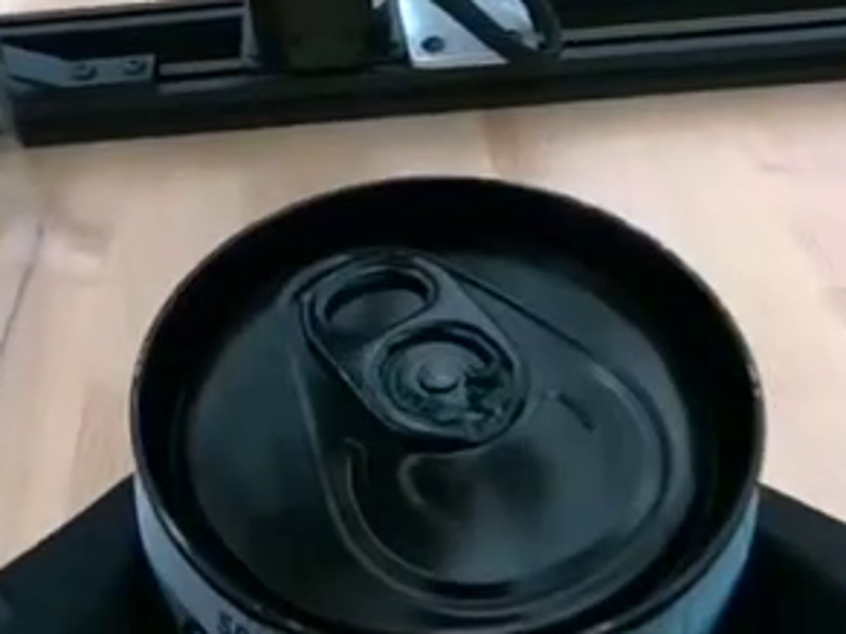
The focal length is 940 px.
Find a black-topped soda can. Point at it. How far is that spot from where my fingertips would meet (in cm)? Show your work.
Where the fingertips would meet: pixel (435, 494), depth ≈ 10.9 cm
Black-topped soda can: pixel (450, 403), depth ≈ 8.1 cm
Ahead = object depth - fingertip depth = 8.1 - 10.9 = -2.8 cm
Right of the fingertips ≈ -0.1 cm
Down from the fingertips ≈ -1.3 cm
Straight-line distance = √(ahead² + right² + down²) = √((-2.8)² + (-0.1)² + (-1.3)²) = 3.1 cm
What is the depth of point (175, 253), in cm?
34.0
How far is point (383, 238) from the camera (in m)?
0.10
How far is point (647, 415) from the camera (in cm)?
8.1
